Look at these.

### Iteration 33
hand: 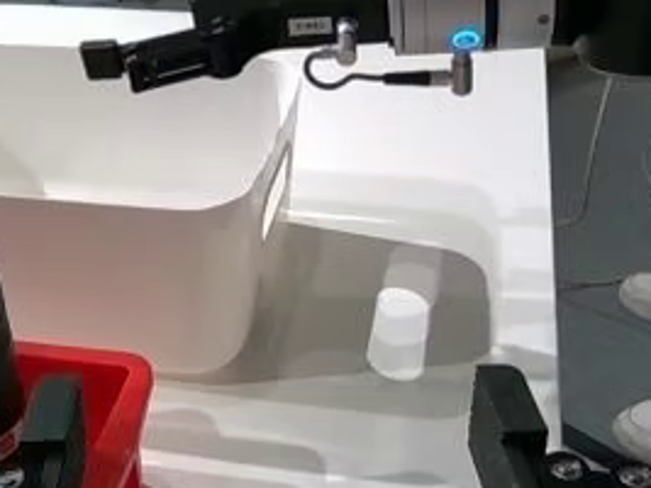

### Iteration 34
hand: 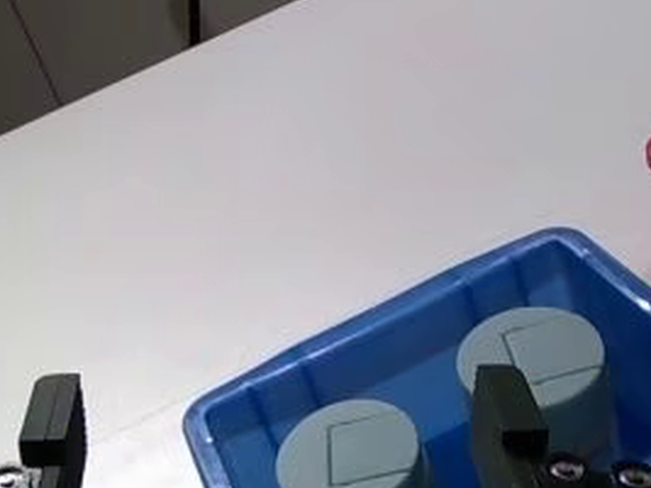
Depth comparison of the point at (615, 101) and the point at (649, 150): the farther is the point at (615, 101).
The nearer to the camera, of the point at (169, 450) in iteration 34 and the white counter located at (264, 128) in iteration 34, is the point at (169, 450) in iteration 34.
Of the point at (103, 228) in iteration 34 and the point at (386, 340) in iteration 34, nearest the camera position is the point at (386, 340) in iteration 34.
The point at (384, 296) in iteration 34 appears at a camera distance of 52.4 centimeters.
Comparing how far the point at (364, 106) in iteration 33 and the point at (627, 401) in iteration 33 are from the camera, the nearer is the point at (364, 106) in iteration 33.
